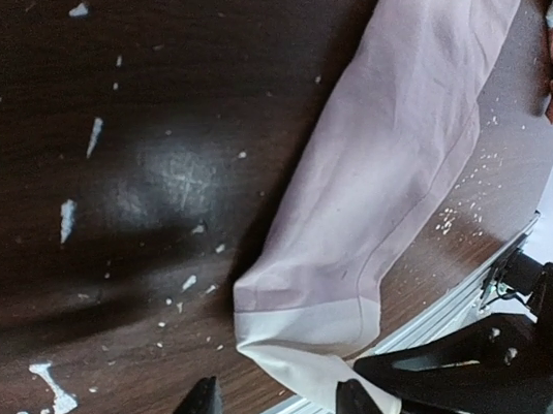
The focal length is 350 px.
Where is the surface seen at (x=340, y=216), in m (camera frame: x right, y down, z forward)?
(0.025, 0.004, 0.132)

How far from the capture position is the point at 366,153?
125 millimetres

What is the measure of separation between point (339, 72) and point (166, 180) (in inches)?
2.60

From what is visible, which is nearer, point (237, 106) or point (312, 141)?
point (237, 106)

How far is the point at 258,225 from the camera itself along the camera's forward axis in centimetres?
11.9

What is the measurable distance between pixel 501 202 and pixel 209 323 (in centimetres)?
34.2

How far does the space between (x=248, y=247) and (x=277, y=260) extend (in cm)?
1.1

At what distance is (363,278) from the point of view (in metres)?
0.155

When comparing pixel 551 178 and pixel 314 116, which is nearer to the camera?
pixel 314 116

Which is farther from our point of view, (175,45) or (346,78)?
(346,78)

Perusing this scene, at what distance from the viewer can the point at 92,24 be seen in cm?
6.2

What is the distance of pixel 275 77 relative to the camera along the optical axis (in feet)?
0.317

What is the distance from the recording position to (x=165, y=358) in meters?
0.119

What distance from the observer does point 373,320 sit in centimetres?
15.5

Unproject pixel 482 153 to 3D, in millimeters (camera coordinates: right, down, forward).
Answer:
(151, -40, 224)

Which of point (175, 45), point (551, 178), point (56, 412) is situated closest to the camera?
point (175, 45)

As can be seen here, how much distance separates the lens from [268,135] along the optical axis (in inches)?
4.11

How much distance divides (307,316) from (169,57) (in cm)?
10.4

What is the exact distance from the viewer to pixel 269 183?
0.371 feet

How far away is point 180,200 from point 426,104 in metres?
0.108

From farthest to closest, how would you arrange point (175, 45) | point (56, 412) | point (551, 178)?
point (551, 178)
point (56, 412)
point (175, 45)

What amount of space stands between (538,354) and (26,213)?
15.6 cm

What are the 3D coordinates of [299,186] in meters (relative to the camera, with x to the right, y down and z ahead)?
(0.008, -0.007, 0.116)
